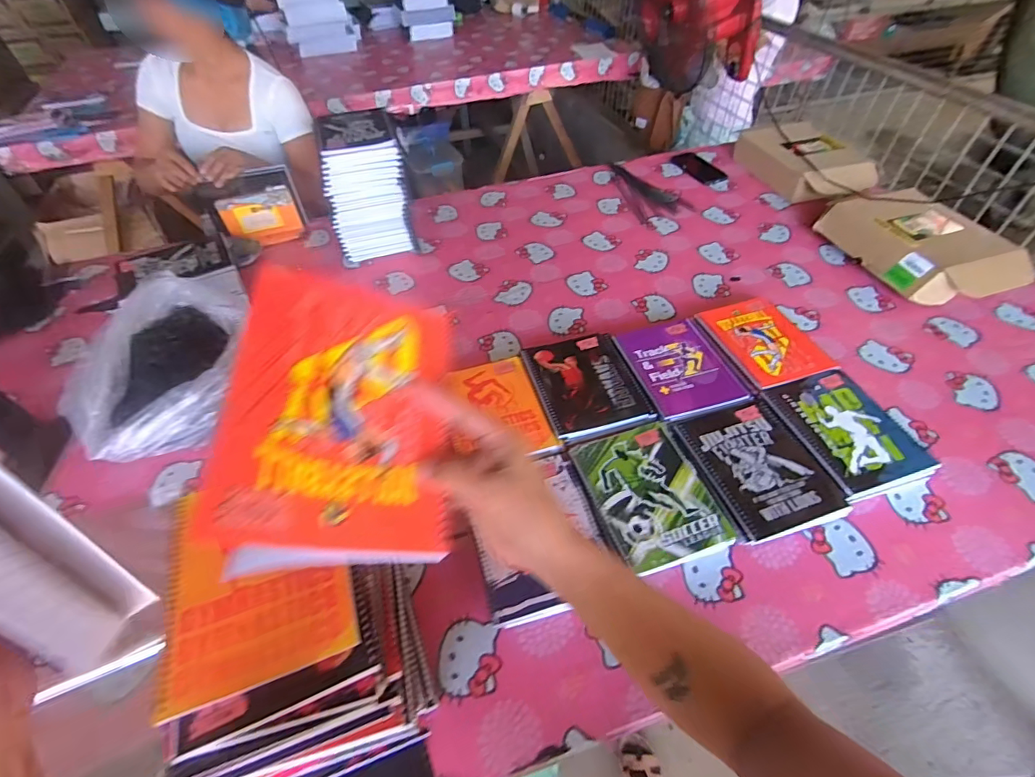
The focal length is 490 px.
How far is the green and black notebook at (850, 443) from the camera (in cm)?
74.5
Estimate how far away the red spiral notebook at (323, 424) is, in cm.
33.9
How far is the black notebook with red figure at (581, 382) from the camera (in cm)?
80.6
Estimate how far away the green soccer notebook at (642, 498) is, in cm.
67.0
